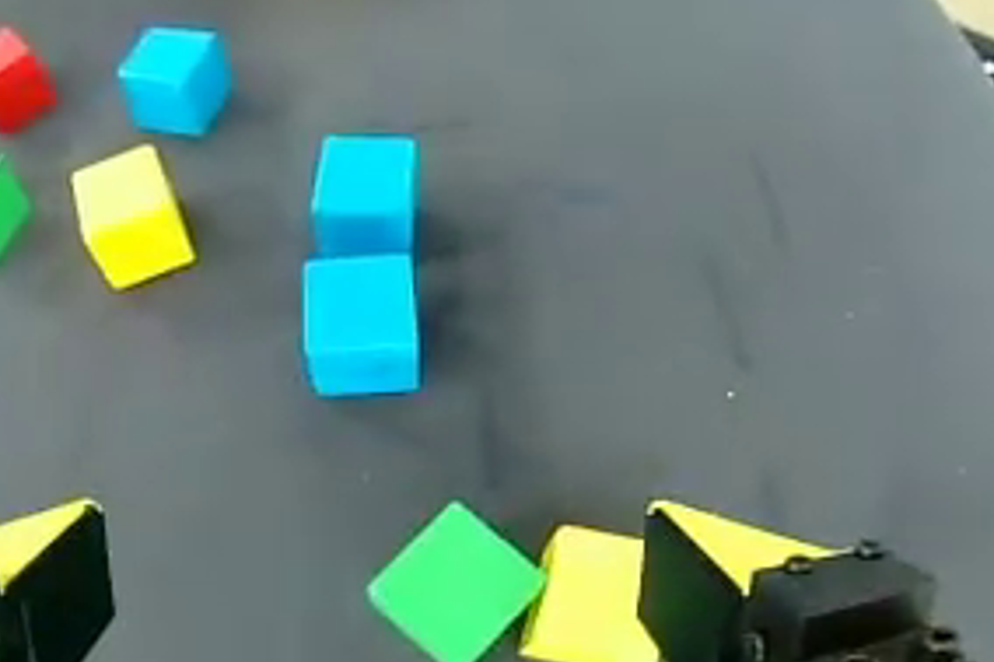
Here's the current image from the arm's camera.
Prompt: Judging by the image, how wide do you think the blue cube located at (358, 299) is?
Response: I'd say 31 mm.

Prompt: Which object has the greater depth, the blue cube located at (358, 299) or the green cube located at (460, 586)?
Response: The blue cube is further away.

Prompt: how far away is the green cube located at (460, 586) from the blue cube located at (358, 299)
Response: 81 mm

Prompt: The yellow cube located at (124, 201) — depth?
Response: Looks like 222 mm.

